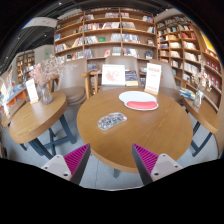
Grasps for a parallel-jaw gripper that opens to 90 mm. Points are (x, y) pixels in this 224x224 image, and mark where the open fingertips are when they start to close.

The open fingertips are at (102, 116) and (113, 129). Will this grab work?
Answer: Yes

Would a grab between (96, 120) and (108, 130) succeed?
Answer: No

